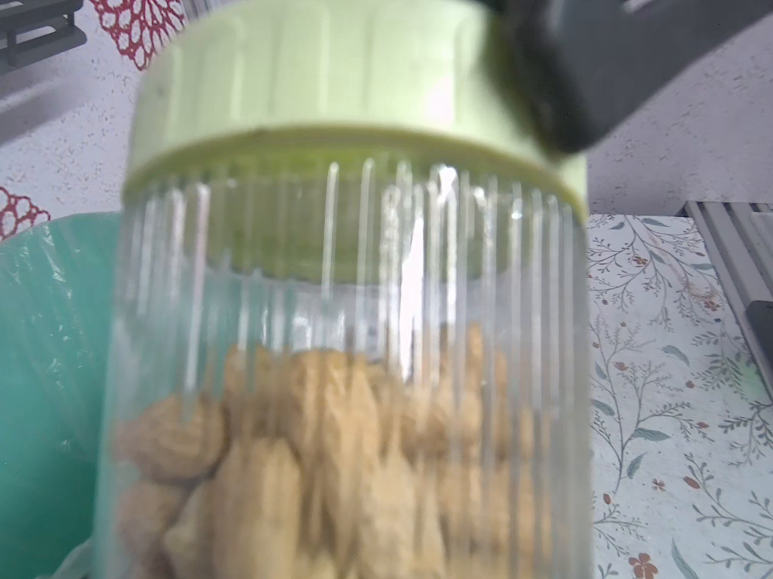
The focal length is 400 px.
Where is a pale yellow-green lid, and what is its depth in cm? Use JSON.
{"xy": [356, 63], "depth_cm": 4.8}
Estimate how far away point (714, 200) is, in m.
0.575
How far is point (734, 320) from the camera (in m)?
0.436
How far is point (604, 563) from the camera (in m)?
0.305
